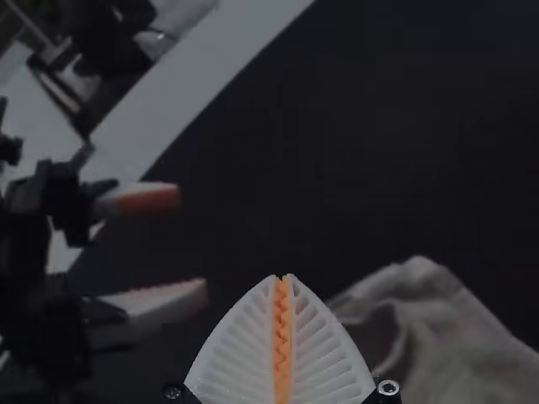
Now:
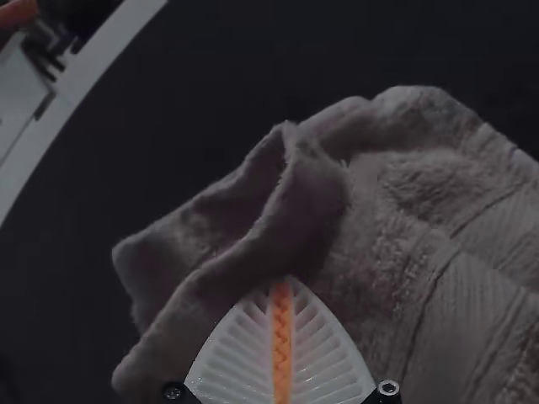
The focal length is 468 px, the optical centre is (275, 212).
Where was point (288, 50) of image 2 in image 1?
[335, 189]
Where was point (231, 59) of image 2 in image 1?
[287, 183]
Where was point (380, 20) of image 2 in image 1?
[404, 178]
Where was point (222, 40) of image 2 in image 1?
[277, 160]
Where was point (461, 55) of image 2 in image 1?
[456, 222]
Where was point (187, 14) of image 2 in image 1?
[237, 117]
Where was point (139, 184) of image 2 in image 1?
[219, 276]
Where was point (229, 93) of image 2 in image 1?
[290, 216]
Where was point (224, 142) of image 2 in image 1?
[291, 258]
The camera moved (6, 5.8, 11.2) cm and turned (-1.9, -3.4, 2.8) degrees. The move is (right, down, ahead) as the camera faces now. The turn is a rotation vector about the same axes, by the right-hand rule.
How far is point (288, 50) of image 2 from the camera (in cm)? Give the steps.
Same point in image 1: (335, 189)
Lens distortion: too large to triangulate
Depth ≈ 24.5 cm
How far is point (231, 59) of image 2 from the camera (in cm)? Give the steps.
Same point in image 1: (287, 183)
Lens distortion: too large to triangulate
Depth ≈ 27.6 cm
